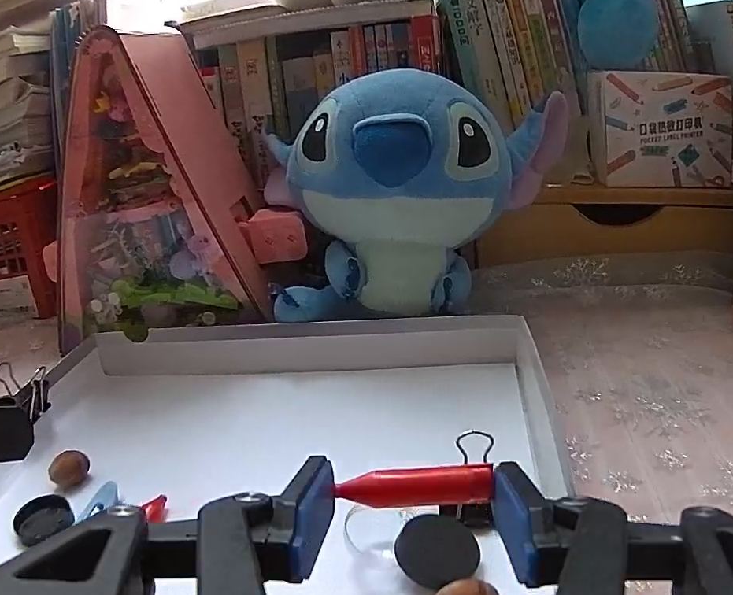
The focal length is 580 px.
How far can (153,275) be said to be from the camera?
1.343ft

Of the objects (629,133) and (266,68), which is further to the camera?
(266,68)

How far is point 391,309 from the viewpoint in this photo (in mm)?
375

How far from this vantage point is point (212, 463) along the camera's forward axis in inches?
11.58

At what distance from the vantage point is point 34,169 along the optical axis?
0.471m

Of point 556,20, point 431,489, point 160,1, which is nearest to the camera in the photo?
point 431,489

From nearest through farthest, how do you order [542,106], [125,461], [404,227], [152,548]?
[152,548], [125,461], [404,227], [542,106]

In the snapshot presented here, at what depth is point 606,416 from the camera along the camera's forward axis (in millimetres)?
298

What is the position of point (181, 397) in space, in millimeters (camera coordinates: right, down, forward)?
(-119, 62, 361)

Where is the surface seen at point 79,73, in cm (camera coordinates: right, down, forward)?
(-19.4, -15.1, 34.1)

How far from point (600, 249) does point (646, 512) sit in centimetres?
26.9

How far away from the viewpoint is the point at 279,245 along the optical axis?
41.3 centimetres

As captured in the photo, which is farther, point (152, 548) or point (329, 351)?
point (329, 351)

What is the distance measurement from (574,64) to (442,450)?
36.5 cm

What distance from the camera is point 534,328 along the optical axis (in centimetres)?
40.5

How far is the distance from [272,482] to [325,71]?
35.1 centimetres

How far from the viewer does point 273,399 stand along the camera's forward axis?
1.146 feet

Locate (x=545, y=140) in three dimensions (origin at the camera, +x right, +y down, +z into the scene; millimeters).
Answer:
(130, -118, 410)

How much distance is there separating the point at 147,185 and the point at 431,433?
259 millimetres

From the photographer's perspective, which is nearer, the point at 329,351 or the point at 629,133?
the point at 329,351

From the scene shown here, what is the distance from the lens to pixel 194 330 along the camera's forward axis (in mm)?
385

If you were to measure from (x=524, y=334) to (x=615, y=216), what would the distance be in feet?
0.602

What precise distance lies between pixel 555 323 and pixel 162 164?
0.979 feet
